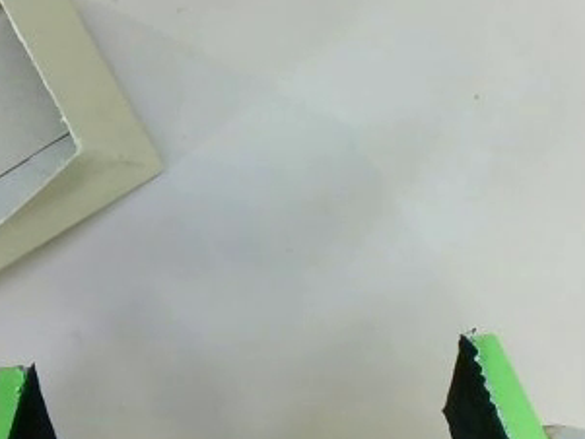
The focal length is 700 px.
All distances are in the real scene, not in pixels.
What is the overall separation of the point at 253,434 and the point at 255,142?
0.101m

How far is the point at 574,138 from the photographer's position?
23.9cm

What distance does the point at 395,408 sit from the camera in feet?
0.782

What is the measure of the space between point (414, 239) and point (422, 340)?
0.114 feet

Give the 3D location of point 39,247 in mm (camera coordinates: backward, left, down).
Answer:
(-241, 90, 11)

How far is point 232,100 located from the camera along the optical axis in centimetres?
24.1

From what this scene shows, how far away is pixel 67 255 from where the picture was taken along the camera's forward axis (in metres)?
0.241

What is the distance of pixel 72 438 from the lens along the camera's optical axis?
0.241 m

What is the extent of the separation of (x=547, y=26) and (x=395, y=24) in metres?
0.057

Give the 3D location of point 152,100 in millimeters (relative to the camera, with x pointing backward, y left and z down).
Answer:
(-242, 49, -42)

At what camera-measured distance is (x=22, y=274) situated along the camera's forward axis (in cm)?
24.2

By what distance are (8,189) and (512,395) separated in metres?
0.193

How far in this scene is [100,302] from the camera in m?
0.241

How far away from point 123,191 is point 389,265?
0.094 metres

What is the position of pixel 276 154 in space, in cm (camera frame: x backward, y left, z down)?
(-24.1, 0.5, -2.2)

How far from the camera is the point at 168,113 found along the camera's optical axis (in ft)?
0.793

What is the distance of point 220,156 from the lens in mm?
241
